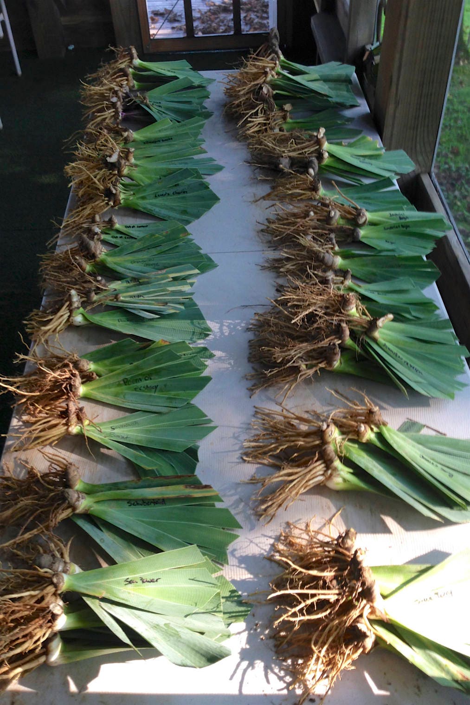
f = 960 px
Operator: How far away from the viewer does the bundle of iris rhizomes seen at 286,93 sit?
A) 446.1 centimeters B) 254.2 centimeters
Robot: B)
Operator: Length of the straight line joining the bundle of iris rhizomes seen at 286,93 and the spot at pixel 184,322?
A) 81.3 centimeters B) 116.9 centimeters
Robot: A)
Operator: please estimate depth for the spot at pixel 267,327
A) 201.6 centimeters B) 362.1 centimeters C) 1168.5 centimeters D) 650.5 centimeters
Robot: A)
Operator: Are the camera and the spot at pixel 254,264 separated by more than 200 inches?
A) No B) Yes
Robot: A)
